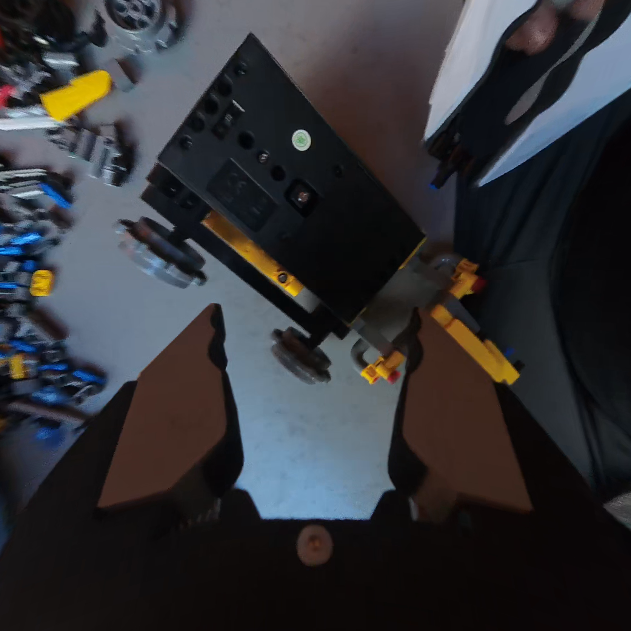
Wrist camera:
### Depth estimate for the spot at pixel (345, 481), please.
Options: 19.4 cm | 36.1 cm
19.4 cm

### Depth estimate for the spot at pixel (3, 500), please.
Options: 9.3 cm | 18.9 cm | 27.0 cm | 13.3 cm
18.9 cm

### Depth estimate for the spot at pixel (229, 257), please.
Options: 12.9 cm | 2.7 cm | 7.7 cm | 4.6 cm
12.9 cm

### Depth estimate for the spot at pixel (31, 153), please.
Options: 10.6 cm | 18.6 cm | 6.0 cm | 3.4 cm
18.6 cm

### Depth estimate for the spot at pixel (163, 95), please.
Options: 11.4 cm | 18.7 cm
18.7 cm

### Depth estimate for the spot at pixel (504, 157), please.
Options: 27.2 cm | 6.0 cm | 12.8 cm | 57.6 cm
12.8 cm

